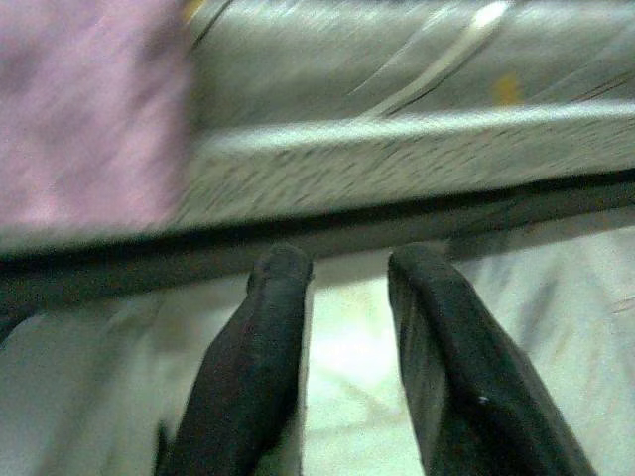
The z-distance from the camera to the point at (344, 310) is 24.0 in.
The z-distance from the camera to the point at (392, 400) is 23.1 in.
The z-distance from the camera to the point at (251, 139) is 7.4 in.
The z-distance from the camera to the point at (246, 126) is 7.2 in.
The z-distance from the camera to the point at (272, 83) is 6.7 in.
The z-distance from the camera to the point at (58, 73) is 5.1 in.
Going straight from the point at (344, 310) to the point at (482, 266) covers 10.6 in.
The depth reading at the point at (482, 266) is 27.5 in.
